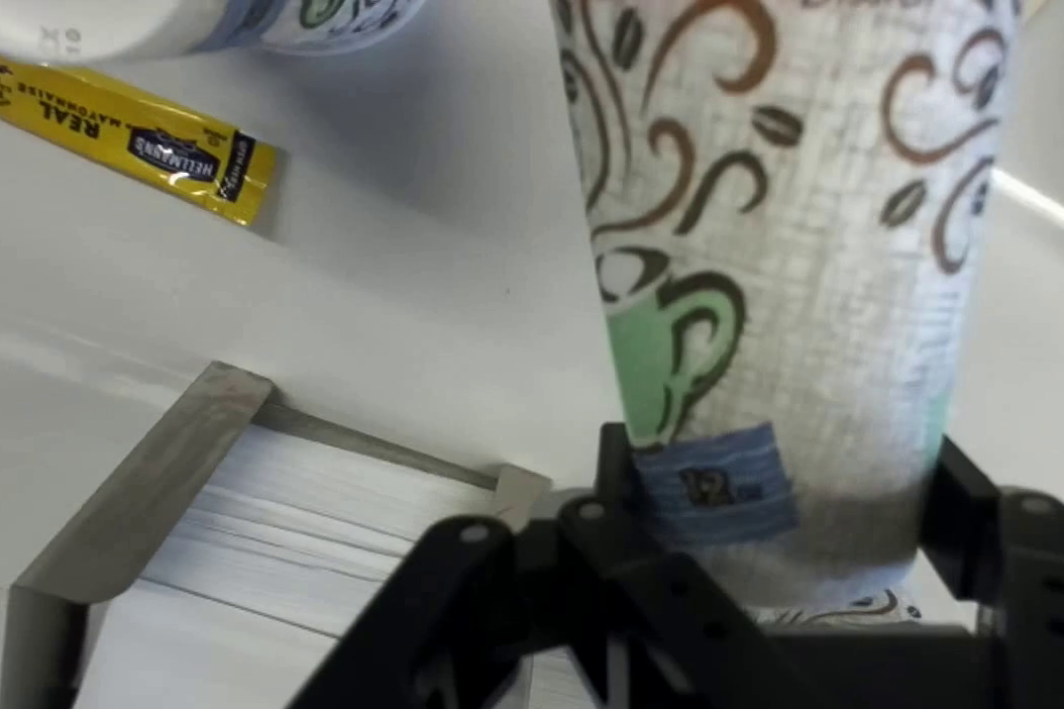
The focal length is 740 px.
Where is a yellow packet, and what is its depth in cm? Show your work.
Position in the image: (99, 117)
Opposite edges: (107, 165), (140, 90)
Apparent span = sqrt((140 - 107)**2 + (165 - 90)**2) = 82 px
Physical span ~ 2.5 cm
Depth = focal length * physical span / apparent span = 740 * 2.5 / 82 = 22.6 cm
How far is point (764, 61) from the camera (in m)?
0.090
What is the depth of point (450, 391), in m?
0.285
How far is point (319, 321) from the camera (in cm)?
26.9
